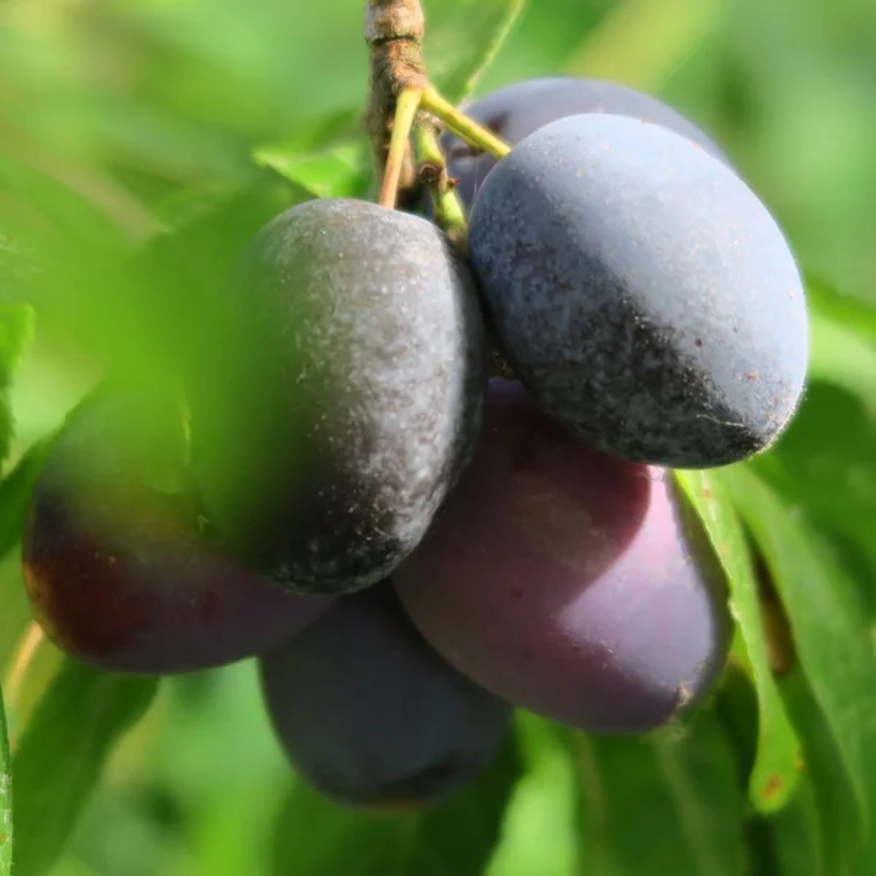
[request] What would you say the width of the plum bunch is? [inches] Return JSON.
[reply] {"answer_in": 3.3}
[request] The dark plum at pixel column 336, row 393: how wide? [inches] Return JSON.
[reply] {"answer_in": 1.1}
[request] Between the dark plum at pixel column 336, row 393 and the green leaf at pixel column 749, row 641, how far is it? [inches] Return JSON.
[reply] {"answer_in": 2.7}
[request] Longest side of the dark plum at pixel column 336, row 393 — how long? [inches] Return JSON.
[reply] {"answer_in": 1.5}
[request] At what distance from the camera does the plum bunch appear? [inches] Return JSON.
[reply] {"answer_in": 7.4}
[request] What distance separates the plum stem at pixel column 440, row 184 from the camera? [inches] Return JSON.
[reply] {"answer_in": 8.2}
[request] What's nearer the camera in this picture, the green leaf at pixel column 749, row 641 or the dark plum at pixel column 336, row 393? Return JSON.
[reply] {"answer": "dark plum"}
